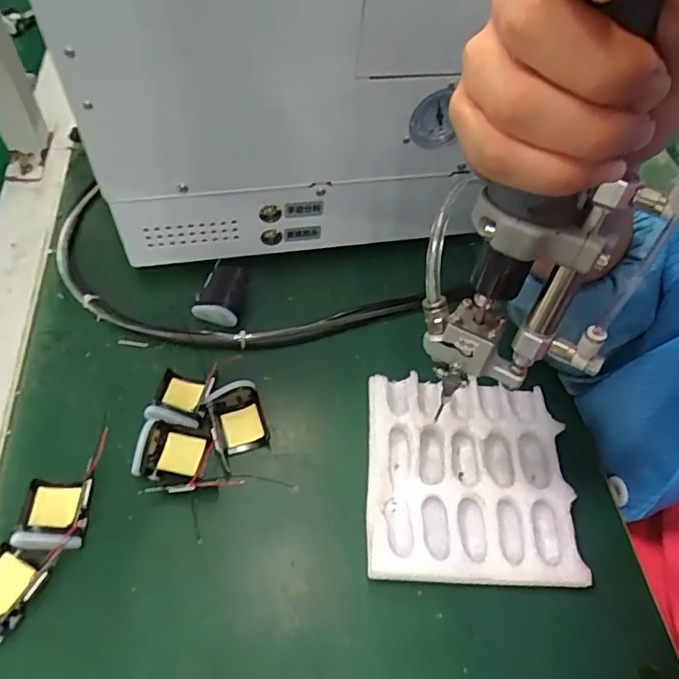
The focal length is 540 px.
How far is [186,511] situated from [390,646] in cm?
14.2

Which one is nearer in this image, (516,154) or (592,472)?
(516,154)

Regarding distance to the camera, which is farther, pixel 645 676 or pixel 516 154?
pixel 645 676

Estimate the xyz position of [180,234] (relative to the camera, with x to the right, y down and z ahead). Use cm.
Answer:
(-12.0, -7.9, 40.3)

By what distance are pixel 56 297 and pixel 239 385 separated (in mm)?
177

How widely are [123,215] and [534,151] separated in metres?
0.299

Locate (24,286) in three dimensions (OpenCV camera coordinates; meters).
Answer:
(-0.248, -0.042, 0.423)

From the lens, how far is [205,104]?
41.3 centimetres

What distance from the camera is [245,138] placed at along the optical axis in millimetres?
460

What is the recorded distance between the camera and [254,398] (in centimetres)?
37.3

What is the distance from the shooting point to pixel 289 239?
0.427 meters

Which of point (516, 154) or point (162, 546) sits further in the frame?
point (162, 546)

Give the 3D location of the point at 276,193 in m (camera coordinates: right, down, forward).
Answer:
(-0.046, -0.105, 0.387)

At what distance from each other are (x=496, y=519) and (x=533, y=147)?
0.232 m

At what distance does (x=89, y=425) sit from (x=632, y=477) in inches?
14.24

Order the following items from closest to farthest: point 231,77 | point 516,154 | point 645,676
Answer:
point 516,154 < point 645,676 < point 231,77

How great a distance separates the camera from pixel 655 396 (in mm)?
303

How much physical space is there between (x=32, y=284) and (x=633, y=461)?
45.7cm

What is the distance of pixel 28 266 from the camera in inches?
17.12

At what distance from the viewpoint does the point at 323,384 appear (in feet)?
1.293

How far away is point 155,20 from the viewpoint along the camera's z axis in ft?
1.045

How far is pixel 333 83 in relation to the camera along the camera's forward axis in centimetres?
41.2

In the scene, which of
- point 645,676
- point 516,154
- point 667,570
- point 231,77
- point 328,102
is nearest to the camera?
point 516,154
